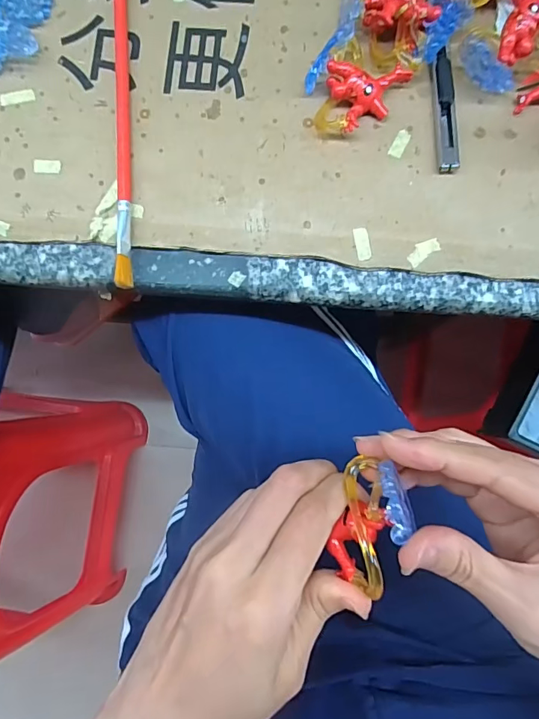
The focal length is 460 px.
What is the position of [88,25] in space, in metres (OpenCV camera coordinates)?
(-0.114, -0.210, 0.290)

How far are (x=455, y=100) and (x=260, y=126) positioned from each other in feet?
0.380

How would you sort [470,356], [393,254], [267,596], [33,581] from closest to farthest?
[267,596]
[393,254]
[470,356]
[33,581]

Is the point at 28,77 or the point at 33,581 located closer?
the point at 28,77

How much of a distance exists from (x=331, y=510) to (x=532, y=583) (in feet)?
0.267

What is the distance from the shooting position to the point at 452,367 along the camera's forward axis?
2.586 ft

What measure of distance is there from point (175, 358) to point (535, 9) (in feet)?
0.956

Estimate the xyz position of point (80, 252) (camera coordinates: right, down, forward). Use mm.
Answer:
(-113, -64, 277)

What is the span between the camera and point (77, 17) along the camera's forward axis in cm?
29.2

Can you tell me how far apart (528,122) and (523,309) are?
11.1 cm

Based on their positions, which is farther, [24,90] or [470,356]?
[470,356]

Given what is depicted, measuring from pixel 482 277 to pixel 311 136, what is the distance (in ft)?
0.427

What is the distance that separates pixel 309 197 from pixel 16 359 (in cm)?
90.1

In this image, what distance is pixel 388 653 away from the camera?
313 millimetres

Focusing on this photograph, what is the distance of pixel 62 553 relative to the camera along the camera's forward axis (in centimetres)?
94.7

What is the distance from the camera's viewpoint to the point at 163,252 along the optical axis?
0.906 ft

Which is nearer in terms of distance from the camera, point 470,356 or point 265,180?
point 265,180

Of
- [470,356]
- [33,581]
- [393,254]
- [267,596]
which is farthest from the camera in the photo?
[33,581]

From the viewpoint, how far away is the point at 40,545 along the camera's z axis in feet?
3.073

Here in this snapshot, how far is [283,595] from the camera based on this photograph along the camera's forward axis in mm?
176

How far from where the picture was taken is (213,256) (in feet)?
0.902

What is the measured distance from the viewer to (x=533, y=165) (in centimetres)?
26.7

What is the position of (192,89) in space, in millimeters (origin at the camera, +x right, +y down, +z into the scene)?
(-47, -165, 283)
